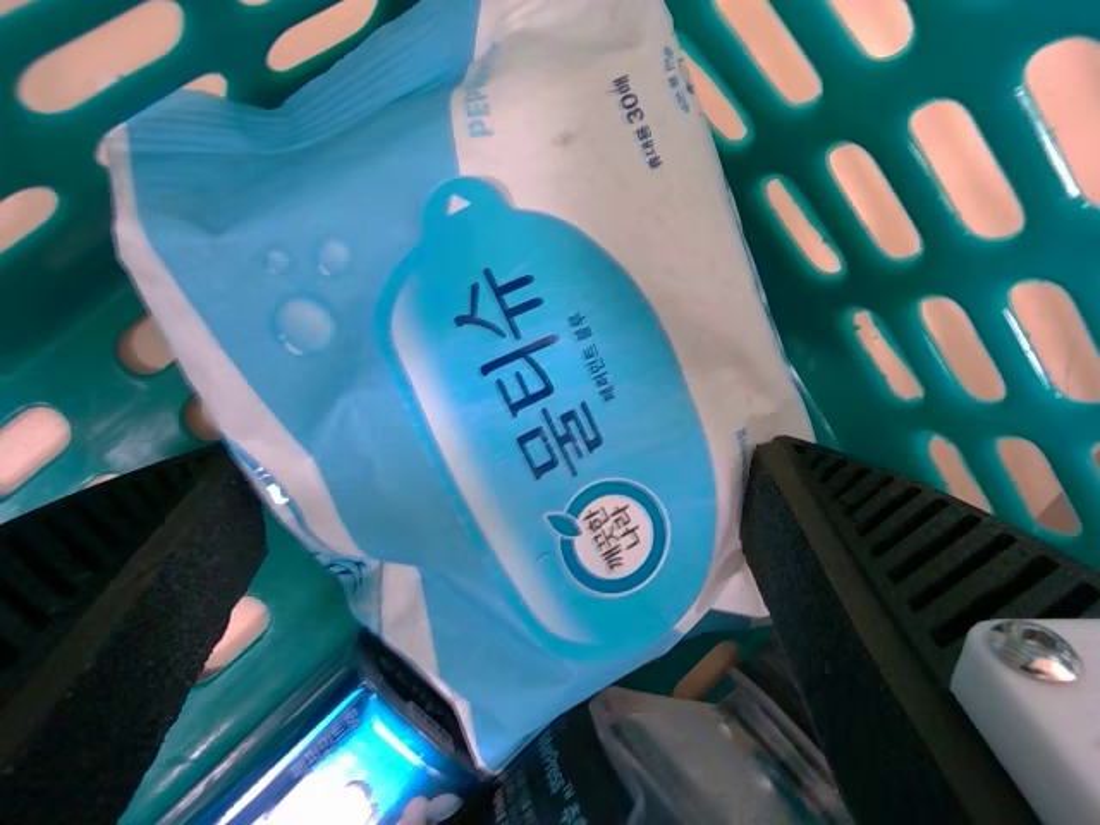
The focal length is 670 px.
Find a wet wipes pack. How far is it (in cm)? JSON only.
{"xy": [449, 291], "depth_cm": 10.0}
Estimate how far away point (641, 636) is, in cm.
11.6
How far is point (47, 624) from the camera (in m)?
0.073
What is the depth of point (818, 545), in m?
0.089
